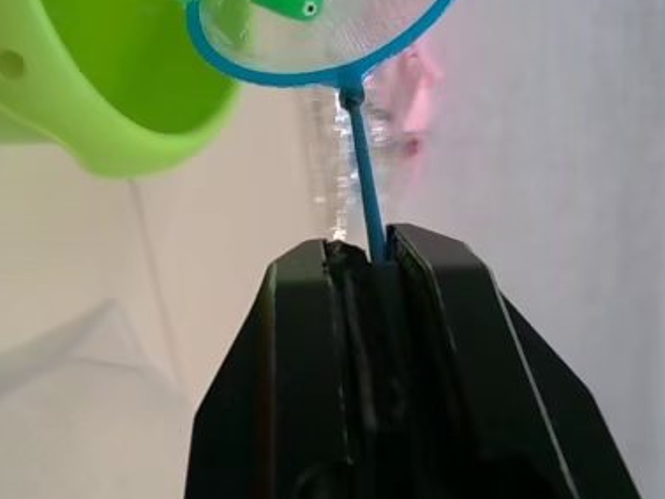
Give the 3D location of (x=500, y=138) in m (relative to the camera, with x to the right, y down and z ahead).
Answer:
(0.168, -0.111, 0.703)

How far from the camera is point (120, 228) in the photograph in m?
0.33

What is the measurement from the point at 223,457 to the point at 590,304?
28.45 inches

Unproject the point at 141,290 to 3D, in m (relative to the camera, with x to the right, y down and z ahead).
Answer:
(-0.095, 0.020, 0.340)

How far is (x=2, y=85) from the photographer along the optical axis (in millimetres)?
148

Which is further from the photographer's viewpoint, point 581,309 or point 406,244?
point 581,309

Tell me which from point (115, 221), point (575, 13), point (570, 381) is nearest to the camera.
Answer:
point (570, 381)

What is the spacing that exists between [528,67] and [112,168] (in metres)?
0.58

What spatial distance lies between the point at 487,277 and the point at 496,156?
66.0 cm

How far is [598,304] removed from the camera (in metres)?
0.73

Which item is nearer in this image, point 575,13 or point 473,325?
point 473,325

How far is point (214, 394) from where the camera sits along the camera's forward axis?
6.6 cm

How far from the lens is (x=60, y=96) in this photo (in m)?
0.15

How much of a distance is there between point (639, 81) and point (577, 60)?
59 mm

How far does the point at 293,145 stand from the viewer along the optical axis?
0.49 m

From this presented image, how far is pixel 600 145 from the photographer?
0.68m

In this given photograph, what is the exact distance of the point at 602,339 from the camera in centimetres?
73.6

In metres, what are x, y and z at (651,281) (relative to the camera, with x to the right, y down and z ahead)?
(0.321, 0.033, 0.704)

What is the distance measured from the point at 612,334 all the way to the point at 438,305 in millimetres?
724

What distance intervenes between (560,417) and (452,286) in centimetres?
1.7

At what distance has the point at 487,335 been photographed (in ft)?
0.22

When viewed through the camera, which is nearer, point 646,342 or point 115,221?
point 115,221

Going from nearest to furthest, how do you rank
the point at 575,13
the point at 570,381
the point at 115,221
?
the point at 570,381 < the point at 115,221 < the point at 575,13
